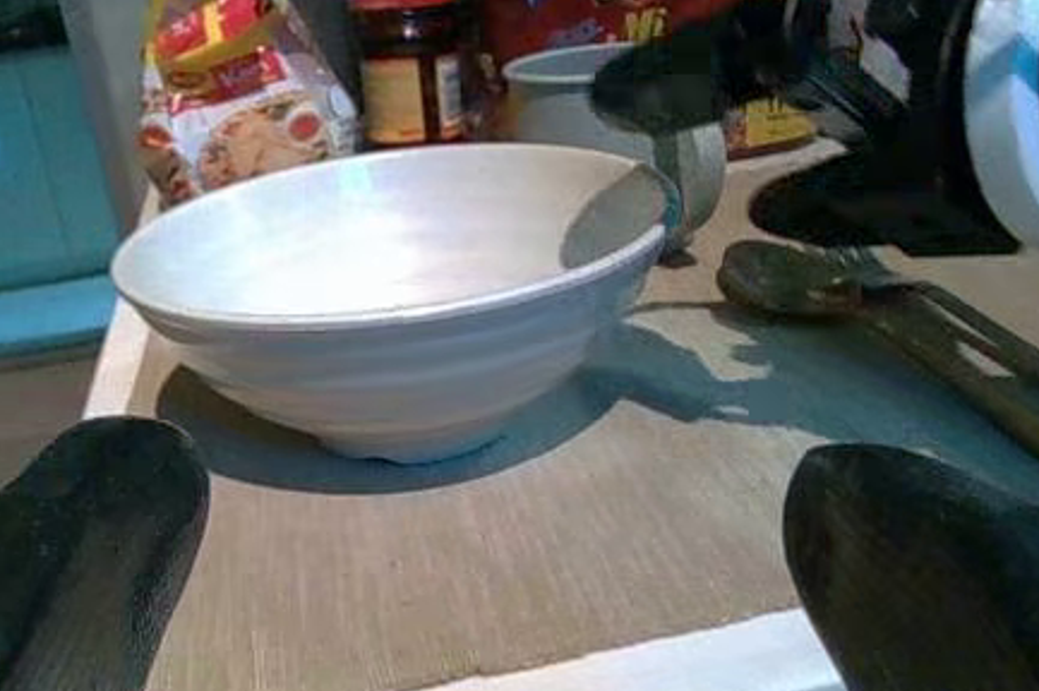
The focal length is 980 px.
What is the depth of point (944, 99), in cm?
19.2
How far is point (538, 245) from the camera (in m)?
0.331
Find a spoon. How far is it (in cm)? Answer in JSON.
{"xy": [764, 274], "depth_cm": 35.8}
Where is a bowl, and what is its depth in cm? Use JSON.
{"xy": [351, 286], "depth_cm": 34.6}
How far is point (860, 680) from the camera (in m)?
0.089
